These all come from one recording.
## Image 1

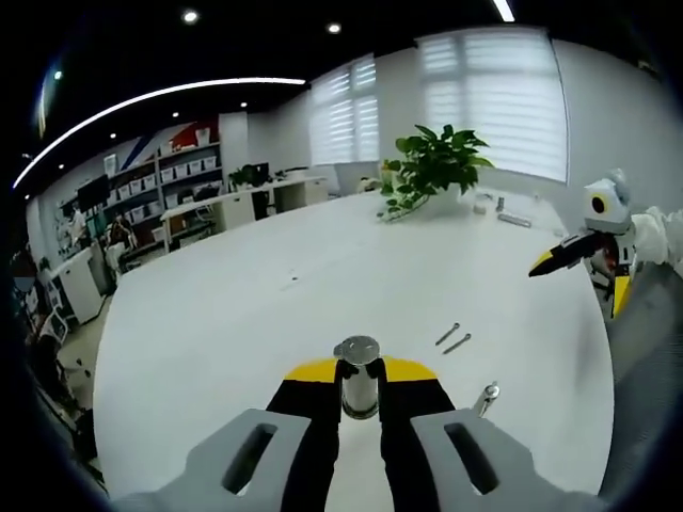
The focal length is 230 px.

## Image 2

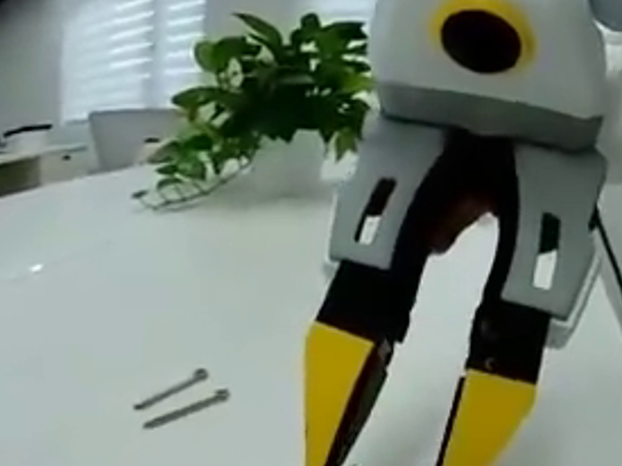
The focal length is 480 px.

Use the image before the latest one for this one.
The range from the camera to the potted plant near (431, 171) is 738 mm.
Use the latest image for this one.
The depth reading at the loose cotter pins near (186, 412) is 233 mm.
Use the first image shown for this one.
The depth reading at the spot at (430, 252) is 518 mm.
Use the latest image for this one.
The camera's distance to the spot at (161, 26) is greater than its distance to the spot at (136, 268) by 2646 mm.
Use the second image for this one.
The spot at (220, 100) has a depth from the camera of 821 mm.
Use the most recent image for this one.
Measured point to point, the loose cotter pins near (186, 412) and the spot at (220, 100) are 682 mm apart.
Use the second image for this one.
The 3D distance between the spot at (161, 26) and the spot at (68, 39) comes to 1146 mm.
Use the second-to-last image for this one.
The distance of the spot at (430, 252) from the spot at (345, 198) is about 817 mm.
